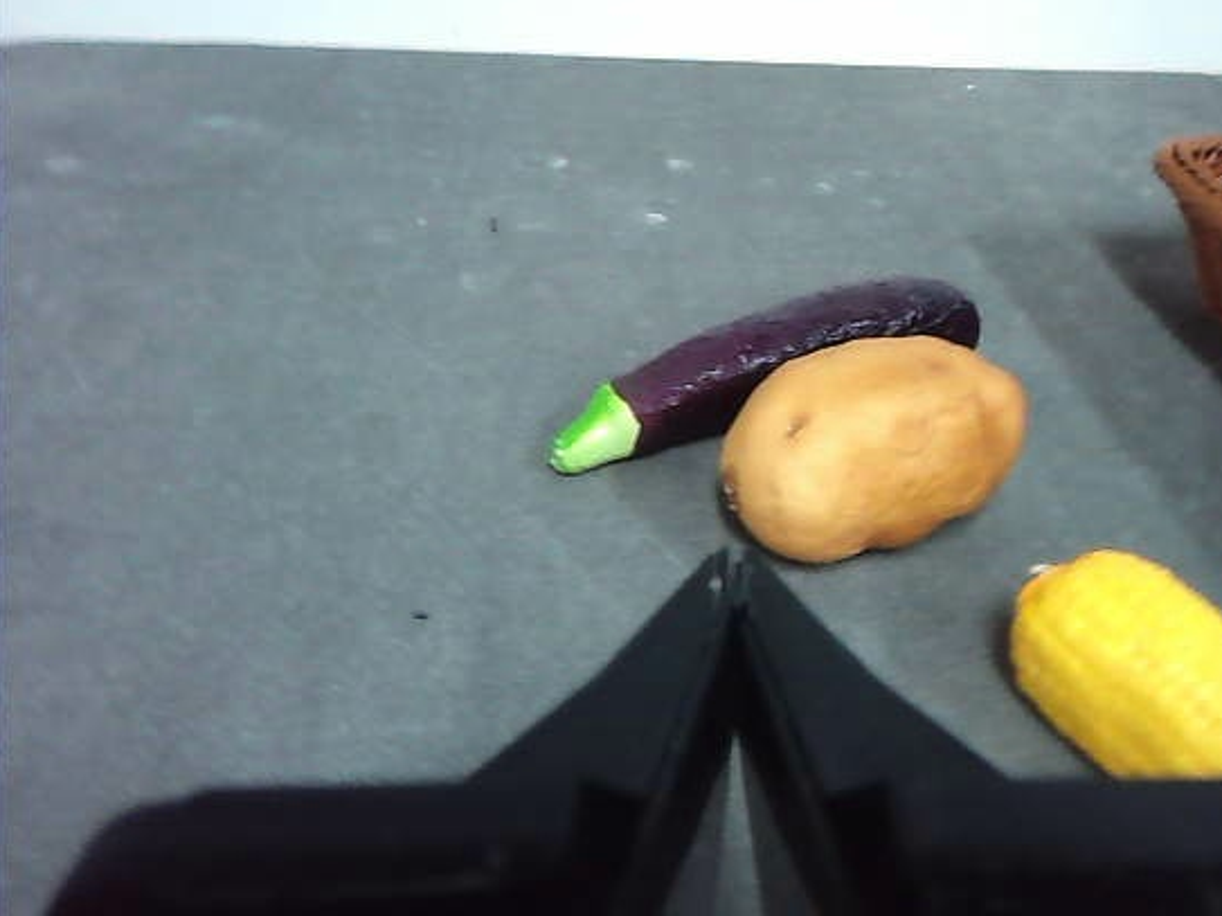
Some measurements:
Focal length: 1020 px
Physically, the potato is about 9.1 cm in length.
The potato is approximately 6.1 cm in width.
